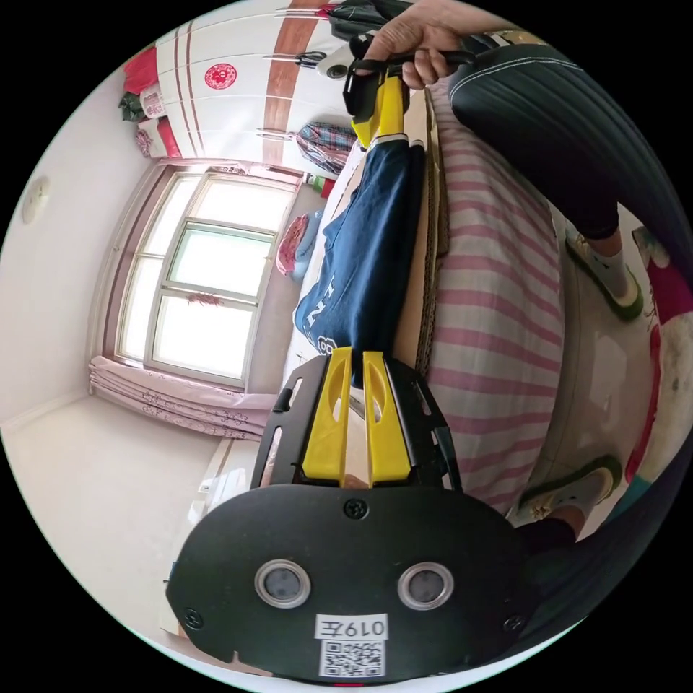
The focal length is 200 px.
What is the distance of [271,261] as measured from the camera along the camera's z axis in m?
2.62

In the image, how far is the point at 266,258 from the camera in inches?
105.42

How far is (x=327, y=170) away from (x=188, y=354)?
10.482 ft

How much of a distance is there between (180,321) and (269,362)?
1.55m

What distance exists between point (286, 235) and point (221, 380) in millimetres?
2147

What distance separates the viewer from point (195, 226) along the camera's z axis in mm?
2232

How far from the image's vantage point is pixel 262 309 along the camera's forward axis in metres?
2.60

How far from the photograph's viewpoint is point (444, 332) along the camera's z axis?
185 millimetres

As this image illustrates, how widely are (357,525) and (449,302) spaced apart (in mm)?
199

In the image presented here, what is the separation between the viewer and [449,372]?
178 mm

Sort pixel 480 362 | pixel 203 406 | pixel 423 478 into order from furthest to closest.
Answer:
pixel 203 406, pixel 480 362, pixel 423 478

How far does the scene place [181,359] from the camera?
7.830 feet

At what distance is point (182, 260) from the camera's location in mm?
2249

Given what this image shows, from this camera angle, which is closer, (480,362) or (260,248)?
(480,362)

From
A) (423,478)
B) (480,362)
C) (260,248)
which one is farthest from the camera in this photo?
(260,248)

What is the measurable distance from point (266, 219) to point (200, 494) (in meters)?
3.62

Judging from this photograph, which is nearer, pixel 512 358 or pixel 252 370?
pixel 512 358

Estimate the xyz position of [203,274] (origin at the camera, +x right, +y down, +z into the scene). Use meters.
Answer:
(-2.167, -1.144, 2.400)

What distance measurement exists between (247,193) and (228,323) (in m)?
2.18

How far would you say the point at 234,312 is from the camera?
2.64m

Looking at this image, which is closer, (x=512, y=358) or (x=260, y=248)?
(x=512, y=358)

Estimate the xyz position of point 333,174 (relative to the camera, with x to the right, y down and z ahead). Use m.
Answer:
(-0.226, -2.375, 2.086)

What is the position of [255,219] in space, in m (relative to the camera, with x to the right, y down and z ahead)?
(-1.485, -2.082, 2.568)
